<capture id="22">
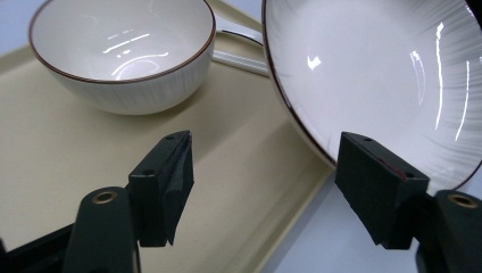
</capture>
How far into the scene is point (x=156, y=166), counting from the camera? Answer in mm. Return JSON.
{"result_mm": 70}

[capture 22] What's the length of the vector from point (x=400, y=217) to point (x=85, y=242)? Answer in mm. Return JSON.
{"result_mm": 77}

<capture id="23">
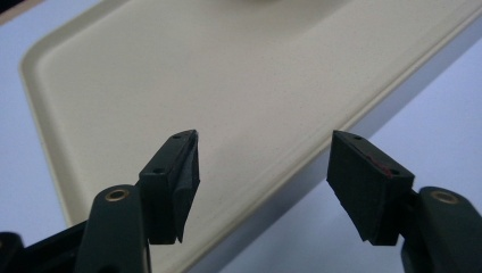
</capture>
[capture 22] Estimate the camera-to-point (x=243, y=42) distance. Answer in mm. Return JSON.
{"result_mm": 311}

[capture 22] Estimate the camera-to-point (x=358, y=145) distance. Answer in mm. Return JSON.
{"result_mm": 84}

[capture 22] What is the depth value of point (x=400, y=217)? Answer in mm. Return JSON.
{"result_mm": 67}

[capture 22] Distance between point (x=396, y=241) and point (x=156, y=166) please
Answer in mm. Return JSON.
{"result_mm": 71}

